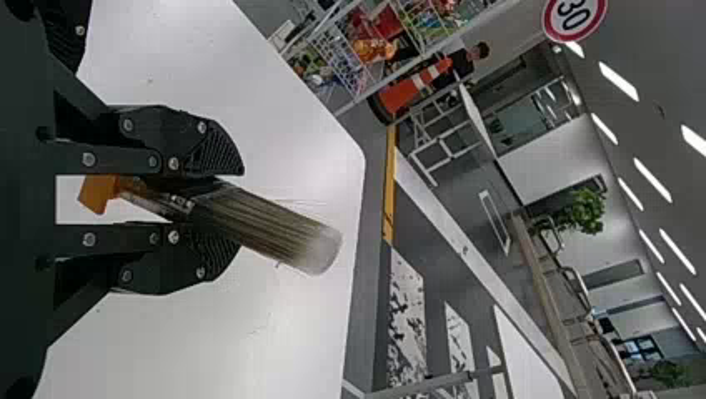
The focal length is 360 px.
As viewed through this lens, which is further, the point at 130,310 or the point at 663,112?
the point at 663,112

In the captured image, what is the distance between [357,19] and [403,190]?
1.829 metres

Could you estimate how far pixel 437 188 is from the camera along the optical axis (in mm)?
4067

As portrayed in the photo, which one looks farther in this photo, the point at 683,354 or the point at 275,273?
the point at 683,354

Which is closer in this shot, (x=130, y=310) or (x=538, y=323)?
(x=130, y=310)

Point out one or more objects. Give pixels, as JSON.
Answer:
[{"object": "brush", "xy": [278, 231]}]

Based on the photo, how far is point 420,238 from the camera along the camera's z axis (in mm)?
2973

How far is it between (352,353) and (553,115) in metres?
6.587

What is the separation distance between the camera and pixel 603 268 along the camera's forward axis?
295.75 inches

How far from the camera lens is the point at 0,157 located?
8.6 centimetres

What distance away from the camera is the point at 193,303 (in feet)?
1.111

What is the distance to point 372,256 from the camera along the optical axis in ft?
7.244

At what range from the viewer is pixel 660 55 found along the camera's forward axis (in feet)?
13.592

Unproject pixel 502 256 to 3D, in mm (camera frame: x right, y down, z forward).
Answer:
(2101, 868, 5292)

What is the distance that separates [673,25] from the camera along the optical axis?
369.5cm

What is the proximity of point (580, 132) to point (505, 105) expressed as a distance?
148.6 centimetres

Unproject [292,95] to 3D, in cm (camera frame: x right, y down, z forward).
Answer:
(-12.6, -19.4, 68.4)

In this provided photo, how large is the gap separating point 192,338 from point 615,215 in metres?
8.618
